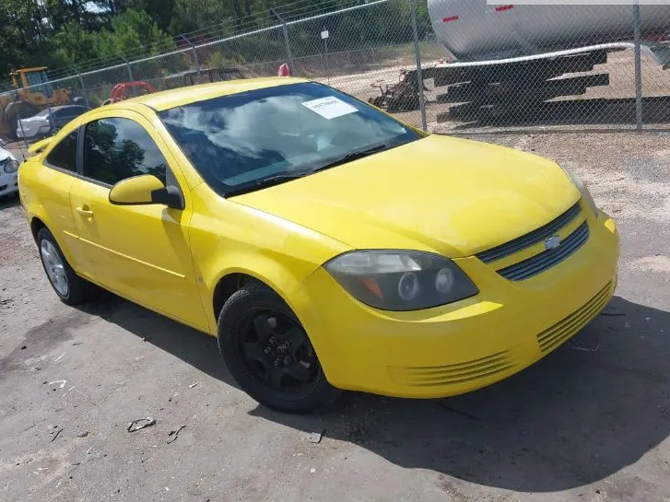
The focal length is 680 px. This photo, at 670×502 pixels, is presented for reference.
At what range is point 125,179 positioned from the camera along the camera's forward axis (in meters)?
3.89

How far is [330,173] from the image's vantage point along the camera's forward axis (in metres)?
3.57

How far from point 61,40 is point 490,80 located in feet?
138

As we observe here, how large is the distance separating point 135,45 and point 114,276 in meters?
45.0

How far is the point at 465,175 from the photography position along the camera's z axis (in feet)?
11.2

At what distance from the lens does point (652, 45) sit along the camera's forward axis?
947 cm

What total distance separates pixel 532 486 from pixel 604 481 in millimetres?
269

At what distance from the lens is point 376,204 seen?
10.3 ft

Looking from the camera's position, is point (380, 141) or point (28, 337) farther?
point (28, 337)

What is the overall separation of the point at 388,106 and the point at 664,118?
6673 millimetres

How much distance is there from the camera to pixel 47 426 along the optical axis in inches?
147

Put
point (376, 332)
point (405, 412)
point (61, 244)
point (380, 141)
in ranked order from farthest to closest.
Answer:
point (61, 244) > point (380, 141) > point (405, 412) > point (376, 332)

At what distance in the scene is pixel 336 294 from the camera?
2.85 metres

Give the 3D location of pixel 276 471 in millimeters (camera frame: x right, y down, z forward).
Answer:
(-264, 983, 3017)

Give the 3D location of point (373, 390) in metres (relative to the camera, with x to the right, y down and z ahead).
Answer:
(0.17, 0.60, 2.94)

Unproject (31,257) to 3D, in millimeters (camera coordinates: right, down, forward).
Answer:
(-3396, 72, 7479)

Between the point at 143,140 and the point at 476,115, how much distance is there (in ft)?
29.8

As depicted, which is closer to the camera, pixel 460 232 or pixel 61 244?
pixel 460 232

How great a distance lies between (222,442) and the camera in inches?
130

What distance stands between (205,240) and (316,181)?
63 cm

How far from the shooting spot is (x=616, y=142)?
8.40 meters

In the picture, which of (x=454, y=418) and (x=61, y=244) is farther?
(x=61, y=244)

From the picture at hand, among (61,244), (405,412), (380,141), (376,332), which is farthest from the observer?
(61,244)
